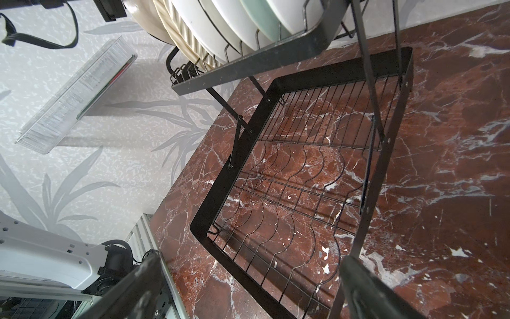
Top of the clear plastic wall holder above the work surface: 384 millimetres
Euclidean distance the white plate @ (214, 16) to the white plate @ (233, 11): 22 millimetres
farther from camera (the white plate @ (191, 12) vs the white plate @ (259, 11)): the white plate @ (191, 12)
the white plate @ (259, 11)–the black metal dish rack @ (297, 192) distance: 286 millimetres
